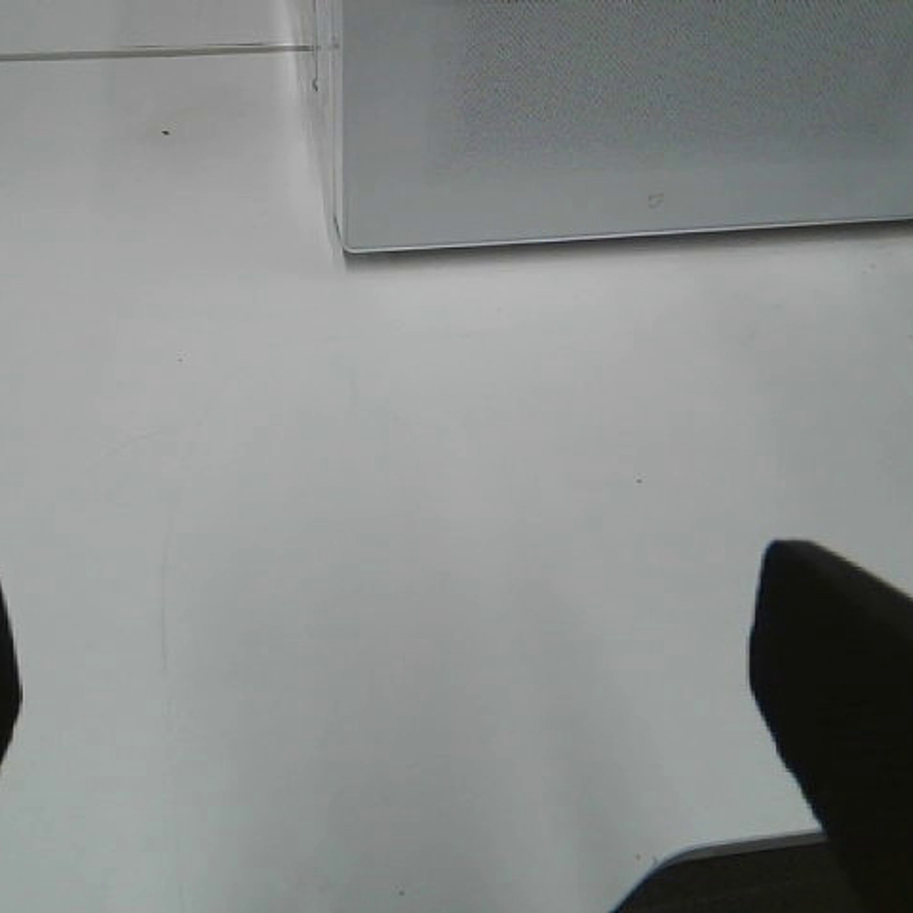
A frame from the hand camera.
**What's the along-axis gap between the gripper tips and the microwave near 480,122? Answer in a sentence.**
In the gripper's forward direction, the gap from the tips to the microwave near 480,122 measures 39.6 centimetres.

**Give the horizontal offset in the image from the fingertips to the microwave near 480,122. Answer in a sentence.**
The side-to-side move that centers the gripper on the microwave near 480,122 is 5.3 centimetres to the right.

